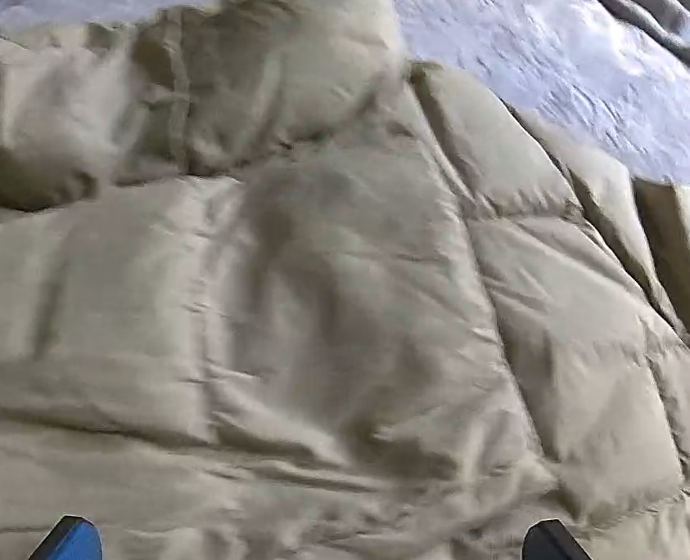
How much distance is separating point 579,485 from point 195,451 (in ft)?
0.407

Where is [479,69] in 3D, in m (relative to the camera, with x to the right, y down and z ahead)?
(0.086, -0.138, 0.297)

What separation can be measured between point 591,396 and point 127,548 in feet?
0.526

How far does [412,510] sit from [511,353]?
0.217 feet

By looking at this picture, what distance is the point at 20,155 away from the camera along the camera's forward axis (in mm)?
167

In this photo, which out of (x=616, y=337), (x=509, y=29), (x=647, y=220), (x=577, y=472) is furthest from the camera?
(x=509, y=29)

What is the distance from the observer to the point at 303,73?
198 millimetres

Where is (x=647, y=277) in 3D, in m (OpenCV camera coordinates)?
(0.136, -0.007, 0.198)

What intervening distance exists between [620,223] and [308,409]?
0.169 metres

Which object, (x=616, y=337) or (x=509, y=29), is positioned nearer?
(x=616, y=337)

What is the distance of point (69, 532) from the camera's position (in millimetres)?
83

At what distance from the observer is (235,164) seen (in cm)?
19.7

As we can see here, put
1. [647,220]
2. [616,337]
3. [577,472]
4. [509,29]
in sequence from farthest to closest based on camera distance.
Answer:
[509,29]
[647,220]
[616,337]
[577,472]

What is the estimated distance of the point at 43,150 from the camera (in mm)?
169

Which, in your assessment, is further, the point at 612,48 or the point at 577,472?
the point at 612,48

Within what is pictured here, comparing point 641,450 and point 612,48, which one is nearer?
point 641,450

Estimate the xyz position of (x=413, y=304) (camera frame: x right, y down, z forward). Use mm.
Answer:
(22, 8, 161)

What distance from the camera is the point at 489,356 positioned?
0.160 meters

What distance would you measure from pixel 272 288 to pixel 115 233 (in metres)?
0.059

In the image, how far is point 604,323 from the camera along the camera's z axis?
7.07 inches

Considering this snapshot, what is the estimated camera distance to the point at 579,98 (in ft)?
0.991

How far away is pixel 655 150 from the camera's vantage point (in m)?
0.289

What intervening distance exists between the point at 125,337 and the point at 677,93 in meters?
0.446
